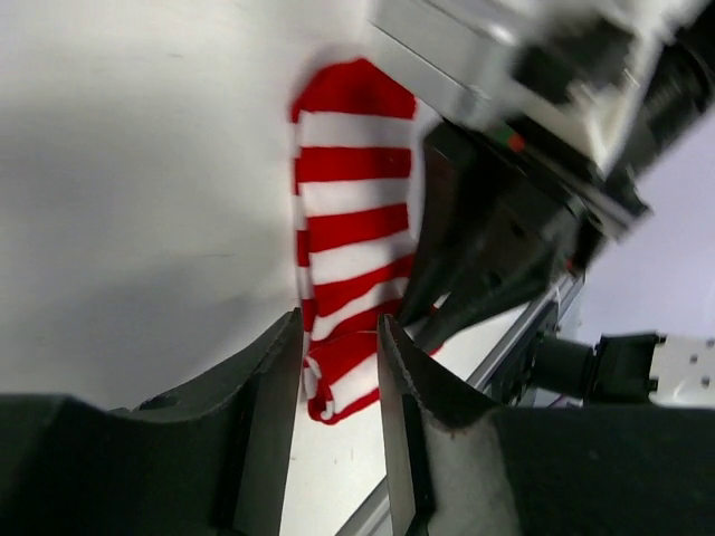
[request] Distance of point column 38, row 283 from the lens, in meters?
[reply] 0.120 m.
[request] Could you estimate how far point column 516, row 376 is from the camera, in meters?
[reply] 0.460 m.
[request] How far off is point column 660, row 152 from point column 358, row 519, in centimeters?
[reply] 26.0 cm.
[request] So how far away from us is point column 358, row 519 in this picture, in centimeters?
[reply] 27.7 cm.
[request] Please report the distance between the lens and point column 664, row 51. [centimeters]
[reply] 15.8 cm.
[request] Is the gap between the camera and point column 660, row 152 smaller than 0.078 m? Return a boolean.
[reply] False
